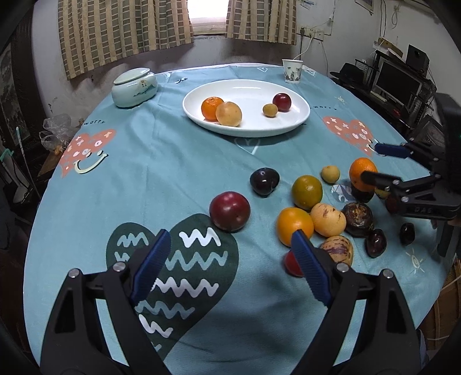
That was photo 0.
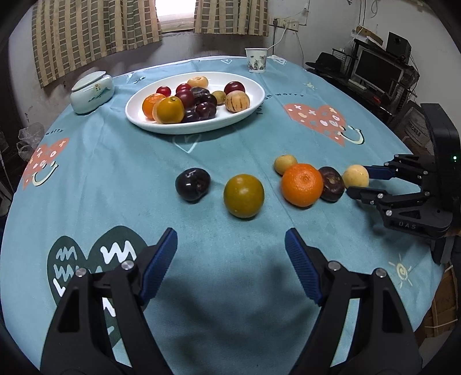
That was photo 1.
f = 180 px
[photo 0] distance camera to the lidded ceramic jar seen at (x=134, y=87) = 34.7 centimeters
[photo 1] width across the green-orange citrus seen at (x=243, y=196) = 3.7 centimeters
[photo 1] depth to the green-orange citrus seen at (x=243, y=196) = 14.7 centimeters
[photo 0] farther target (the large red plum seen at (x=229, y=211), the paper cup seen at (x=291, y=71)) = the paper cup
